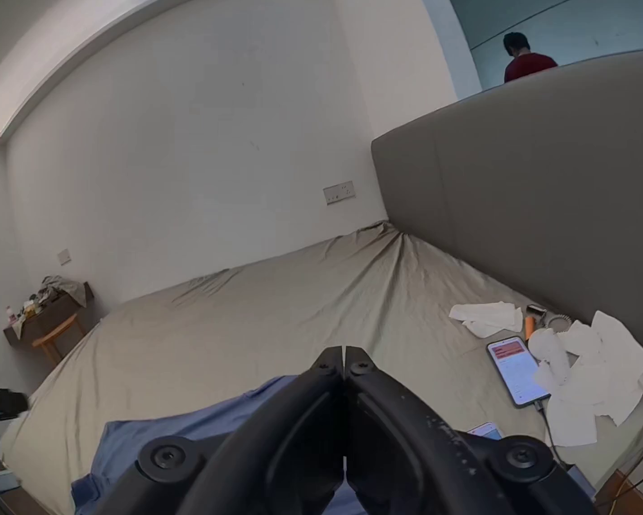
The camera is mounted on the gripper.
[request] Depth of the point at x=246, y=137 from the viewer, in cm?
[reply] Approx. 131.1 cm
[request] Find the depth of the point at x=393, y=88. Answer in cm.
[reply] Approx. 91.7 cm
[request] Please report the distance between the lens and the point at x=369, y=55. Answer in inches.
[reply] Approx. 38.8 in
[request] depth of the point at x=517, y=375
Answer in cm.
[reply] Approx. 33.0 cm
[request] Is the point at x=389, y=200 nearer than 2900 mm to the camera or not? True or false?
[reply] True
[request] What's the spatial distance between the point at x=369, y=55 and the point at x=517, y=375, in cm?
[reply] Approx. 138.6 cm
